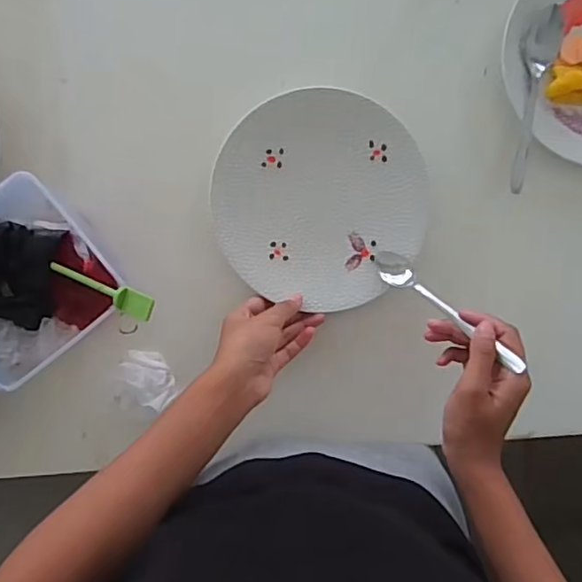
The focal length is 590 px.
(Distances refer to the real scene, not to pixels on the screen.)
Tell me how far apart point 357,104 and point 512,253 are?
0.691 feet

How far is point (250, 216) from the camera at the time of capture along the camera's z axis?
0.57m

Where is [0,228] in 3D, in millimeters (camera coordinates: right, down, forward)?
(-255, -55, 518)

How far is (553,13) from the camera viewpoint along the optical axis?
0.55m

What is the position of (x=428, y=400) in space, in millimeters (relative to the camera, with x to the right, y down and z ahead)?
(134, 108, 580)

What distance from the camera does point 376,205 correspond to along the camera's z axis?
0.57m

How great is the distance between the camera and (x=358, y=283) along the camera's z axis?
0.57 m

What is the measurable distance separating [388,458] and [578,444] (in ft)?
3.96

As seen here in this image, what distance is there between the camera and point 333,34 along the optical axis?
22.97 inches

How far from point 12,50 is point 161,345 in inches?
12.47

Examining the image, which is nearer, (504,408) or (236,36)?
(504,408)

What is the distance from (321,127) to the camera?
56.7cm

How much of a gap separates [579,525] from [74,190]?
148.2 centimetres

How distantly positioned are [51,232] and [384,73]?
0.35 metres

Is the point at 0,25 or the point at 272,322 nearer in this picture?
the point at 272,322

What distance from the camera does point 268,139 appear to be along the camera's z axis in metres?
0.56

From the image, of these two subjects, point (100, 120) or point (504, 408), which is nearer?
point (504, 408)

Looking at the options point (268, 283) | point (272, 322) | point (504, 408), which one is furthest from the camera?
point (268, 283)

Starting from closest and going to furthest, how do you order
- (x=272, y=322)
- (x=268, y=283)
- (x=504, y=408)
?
(x=504, y=408) → (x=272, y=322) → (x=268, y=283)

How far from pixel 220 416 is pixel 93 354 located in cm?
18.5

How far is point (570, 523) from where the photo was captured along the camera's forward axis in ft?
4.90

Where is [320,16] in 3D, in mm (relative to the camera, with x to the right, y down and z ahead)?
(29, -269, 580)

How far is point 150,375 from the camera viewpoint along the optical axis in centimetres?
55.2
